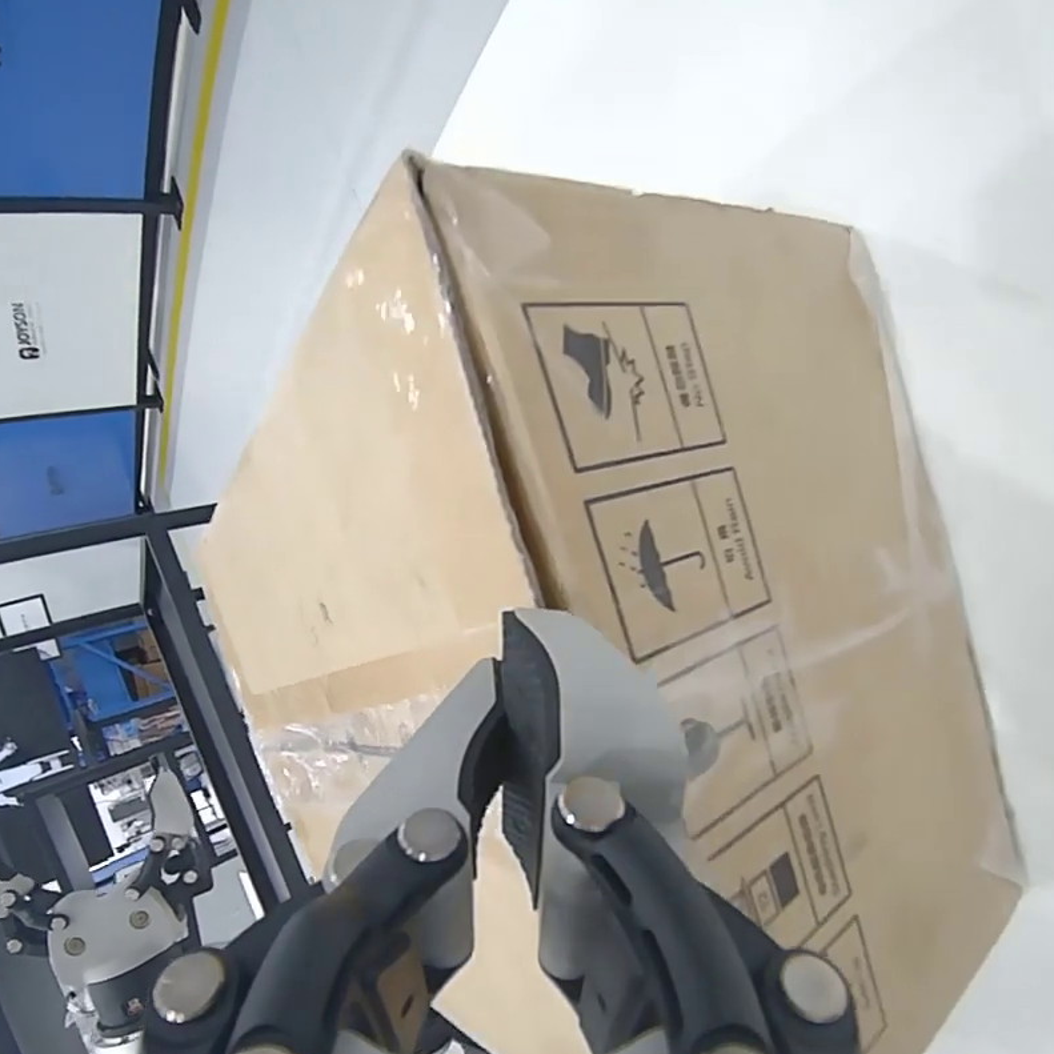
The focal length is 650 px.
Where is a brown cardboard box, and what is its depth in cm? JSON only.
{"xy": [636, 413], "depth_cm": 13.7}
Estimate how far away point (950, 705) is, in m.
0.203
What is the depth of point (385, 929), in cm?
7.3
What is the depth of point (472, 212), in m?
0.120
